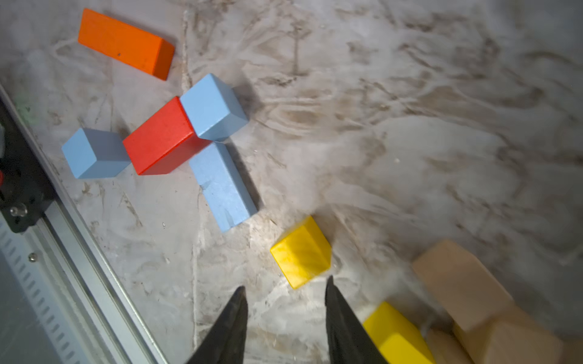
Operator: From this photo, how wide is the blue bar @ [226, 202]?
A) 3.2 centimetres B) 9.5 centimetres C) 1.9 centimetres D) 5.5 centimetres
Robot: A
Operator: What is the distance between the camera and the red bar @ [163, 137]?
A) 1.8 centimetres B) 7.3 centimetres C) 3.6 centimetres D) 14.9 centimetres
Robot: D
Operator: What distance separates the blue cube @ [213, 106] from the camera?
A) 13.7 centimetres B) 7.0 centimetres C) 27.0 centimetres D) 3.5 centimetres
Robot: A
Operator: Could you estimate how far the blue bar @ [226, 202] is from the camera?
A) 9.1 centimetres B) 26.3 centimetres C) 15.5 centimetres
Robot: C
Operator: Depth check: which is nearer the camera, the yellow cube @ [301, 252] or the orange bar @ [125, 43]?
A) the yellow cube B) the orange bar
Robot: A
